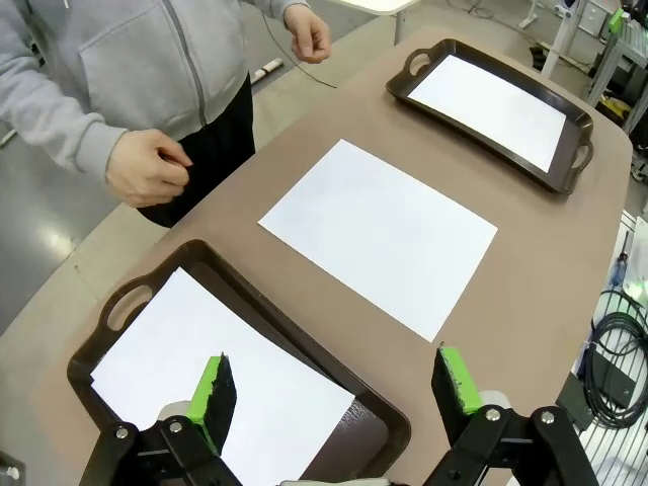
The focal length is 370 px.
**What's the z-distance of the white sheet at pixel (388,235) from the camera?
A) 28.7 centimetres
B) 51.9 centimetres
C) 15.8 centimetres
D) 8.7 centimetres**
B) 51.9 centimetres

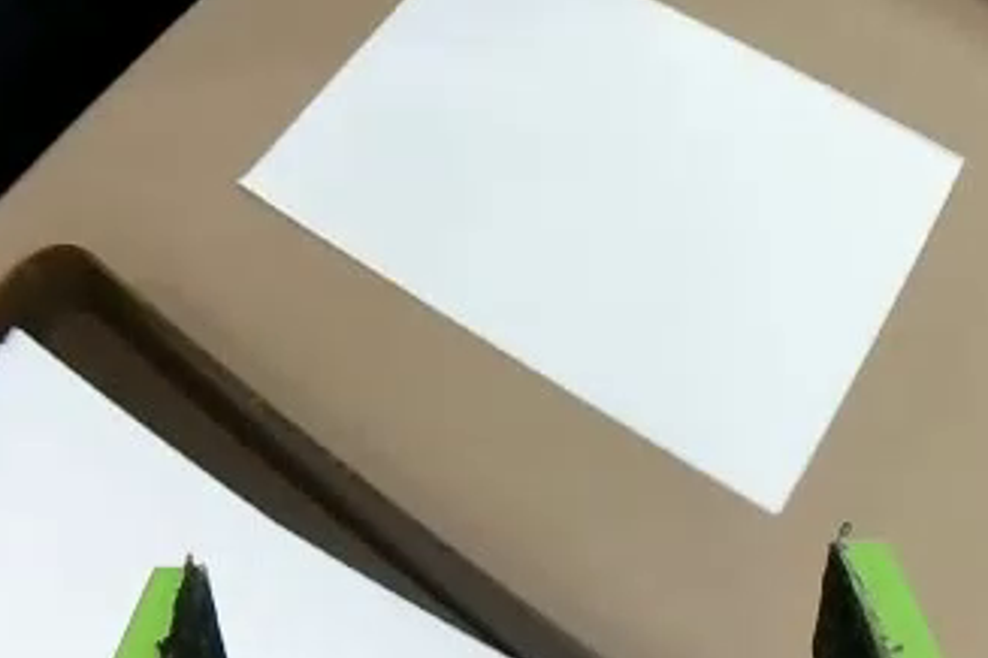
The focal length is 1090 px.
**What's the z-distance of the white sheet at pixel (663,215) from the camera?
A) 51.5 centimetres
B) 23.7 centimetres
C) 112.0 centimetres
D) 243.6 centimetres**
A) 51.5 centimetres

